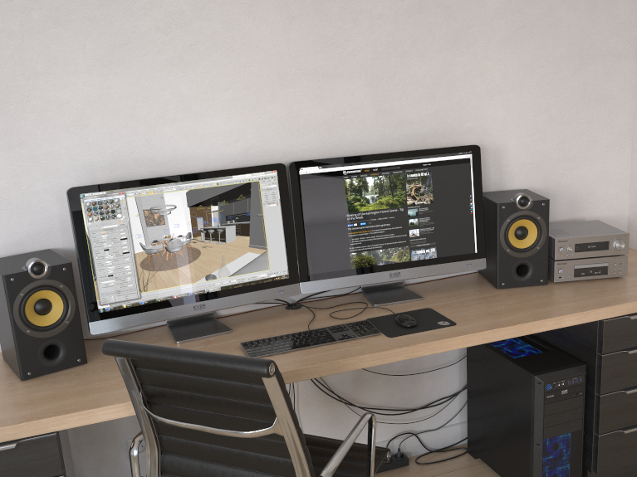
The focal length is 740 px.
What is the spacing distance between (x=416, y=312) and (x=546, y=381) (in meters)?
0.50

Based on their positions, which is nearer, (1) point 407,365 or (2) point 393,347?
(2) point 393,347

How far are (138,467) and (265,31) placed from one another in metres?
1.45

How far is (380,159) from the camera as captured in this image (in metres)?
2.60

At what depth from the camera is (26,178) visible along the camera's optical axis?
234 cm

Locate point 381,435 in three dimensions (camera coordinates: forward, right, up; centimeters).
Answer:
(298, 26, -81)

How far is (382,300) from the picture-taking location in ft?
8.76

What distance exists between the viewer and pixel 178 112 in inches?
96.8

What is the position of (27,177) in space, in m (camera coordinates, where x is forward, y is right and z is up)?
(2.34, -0.92, 0.19)

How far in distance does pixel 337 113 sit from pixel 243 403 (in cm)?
128

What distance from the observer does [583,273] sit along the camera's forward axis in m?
2.76

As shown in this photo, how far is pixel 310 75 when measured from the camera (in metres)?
2.59

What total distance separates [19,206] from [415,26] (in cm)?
150

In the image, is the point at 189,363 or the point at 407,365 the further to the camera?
the point at 407,365

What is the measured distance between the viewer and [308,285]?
2584 millimetres

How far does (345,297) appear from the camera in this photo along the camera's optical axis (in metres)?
2.76

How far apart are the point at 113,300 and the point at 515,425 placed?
1.49 meters

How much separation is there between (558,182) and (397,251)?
0.84 m

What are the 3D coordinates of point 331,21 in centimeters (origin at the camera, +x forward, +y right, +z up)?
(258, 5, 75)

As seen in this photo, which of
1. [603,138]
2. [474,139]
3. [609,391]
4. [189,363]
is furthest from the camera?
[603,138]

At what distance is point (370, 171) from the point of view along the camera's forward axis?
2.60 m

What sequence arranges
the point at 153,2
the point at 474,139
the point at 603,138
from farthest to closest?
the point at 603,138 → the point at 474,139 → the point at 153,2
